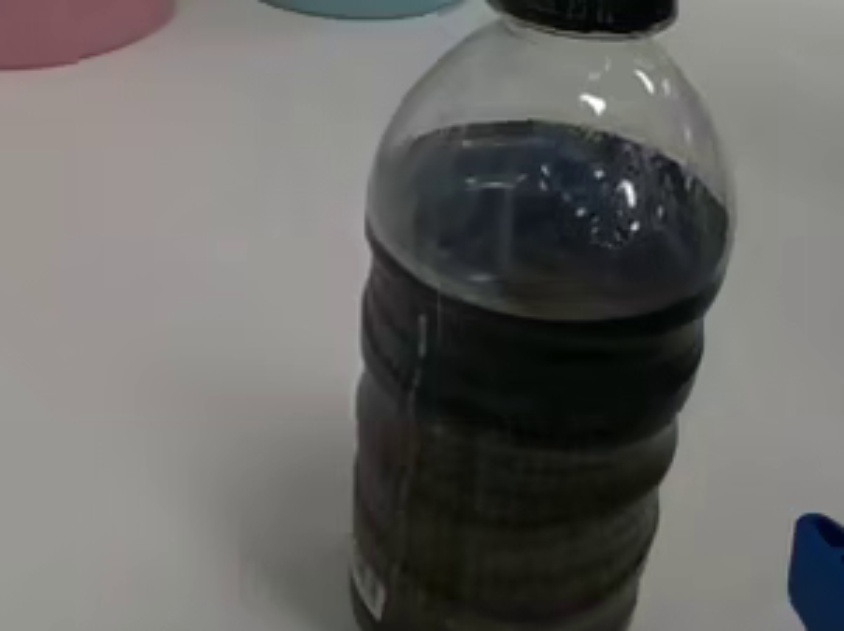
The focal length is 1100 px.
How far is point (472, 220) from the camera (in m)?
0.183
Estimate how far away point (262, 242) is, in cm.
40.4
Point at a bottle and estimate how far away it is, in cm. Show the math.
Pixel: (548, 236)
Endpoints: (372, 272), (717, 291)
Apparent size = sqrt((717 - 372)**2 + (291 - 272)**2) = 346 px
Physical size ~ 6.2 cm
Depth = focal length * physical size / apparent size = 1100 * 6.2 / 346 = 19.7 cm
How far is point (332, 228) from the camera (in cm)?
41.3
